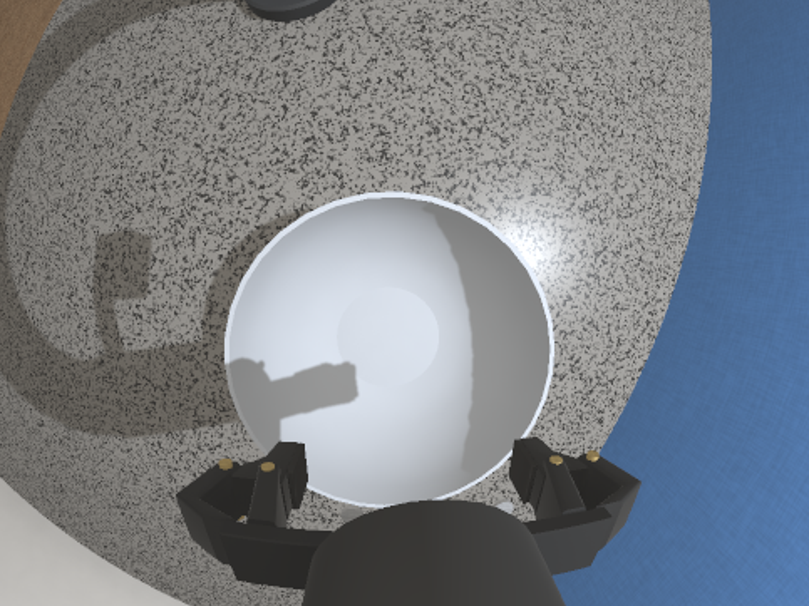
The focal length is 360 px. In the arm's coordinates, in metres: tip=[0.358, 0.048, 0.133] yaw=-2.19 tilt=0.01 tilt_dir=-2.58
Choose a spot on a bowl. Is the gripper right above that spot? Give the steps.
Bowl: at (391, 347)
Going straight down, the gripper lands at: (394, 353)
Gap right in the picture ≈ -0.003 m
Gap up in the picture ≈ 0.005 m
Picture right, in the arm's axes = (cos(yaw), sin(yaw)) = (cos(-2.19), sin(-2.19)) = (-0.580, -0.814)
Picture up, in the arm's axes = (-sin(yaw), cos(yaw)) = (0.814, -0.580)
Move = gap right × picture right + gap up × picture up = -0.003 × (-0.580, -0.814) + 0.005 × (0.814, -0.580) = (0.006, 0.000) m
New position = tip + move = (0.358, 0.048) + (0.006, 0.000) = (0.364, 0.048) m
Length of the move = √(0.006² + 0.000²) = 0.006 m
Lined up (within 0.02 m)? 0.006 < 0.02, so yes
